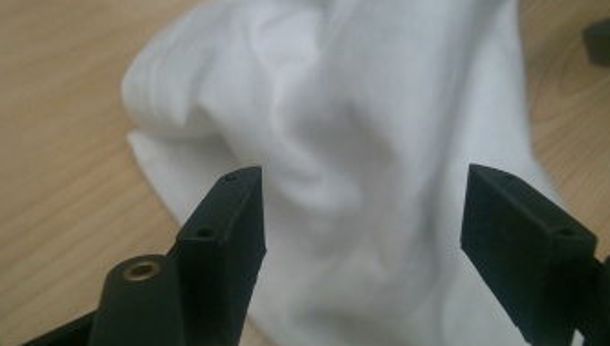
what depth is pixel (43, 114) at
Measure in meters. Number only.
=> 0.204
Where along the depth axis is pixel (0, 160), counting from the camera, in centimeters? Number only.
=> 18.9
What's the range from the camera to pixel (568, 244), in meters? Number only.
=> 0.066
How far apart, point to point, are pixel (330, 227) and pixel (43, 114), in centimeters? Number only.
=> 15.7
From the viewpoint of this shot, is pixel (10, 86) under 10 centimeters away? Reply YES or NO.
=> NO.
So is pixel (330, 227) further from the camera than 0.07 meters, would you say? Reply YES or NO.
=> YES.
